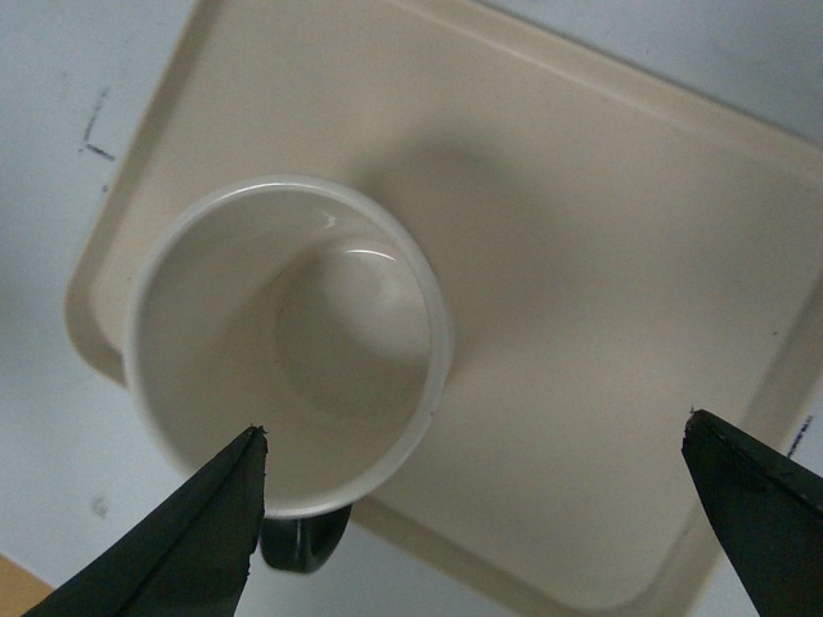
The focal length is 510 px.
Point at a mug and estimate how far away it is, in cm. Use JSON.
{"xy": [287, 314], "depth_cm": 22.7}
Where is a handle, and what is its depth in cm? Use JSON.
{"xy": [296, 545], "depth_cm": 15.6}
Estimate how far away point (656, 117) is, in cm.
20.7
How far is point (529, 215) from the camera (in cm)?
21.5
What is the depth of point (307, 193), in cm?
14.0
